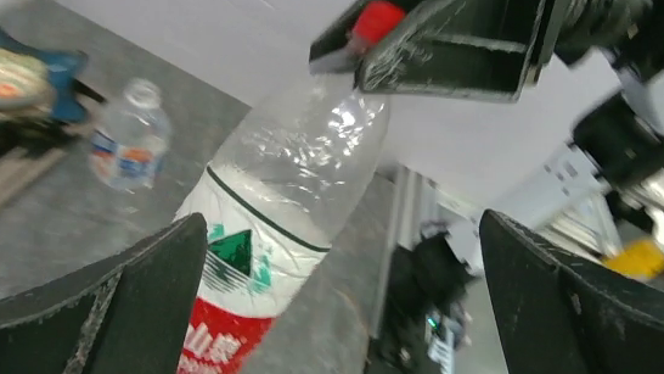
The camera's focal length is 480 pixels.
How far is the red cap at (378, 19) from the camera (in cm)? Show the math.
Actual span ≈ 2.0 cm
Opposite edges: (363, 38), (392, 3)
Span in the image = √((392 − 363)² + (38 − 3)²) = 45 px
Distance = focal length × actual span ÷ span in the image = 480 × 2.0 ÷ 45 = 21.3 cm
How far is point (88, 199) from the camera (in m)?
0.589
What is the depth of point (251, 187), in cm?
18.7
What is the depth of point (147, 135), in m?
0.509
